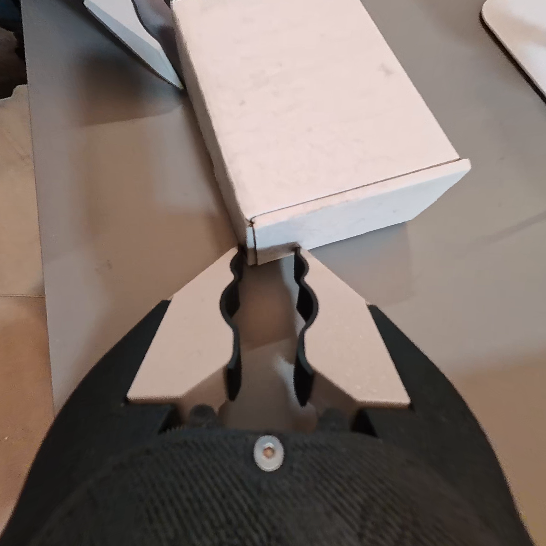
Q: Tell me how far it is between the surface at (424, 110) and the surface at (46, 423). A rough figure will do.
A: approx. 31 cm
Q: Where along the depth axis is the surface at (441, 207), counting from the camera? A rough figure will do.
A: approx. 18 cm
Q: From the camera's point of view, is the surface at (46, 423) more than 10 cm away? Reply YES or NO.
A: YES
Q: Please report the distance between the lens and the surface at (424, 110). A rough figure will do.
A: approx. 13 cm
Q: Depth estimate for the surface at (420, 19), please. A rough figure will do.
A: approx. 23 cm
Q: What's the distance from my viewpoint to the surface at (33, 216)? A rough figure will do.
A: approx. 24 cm
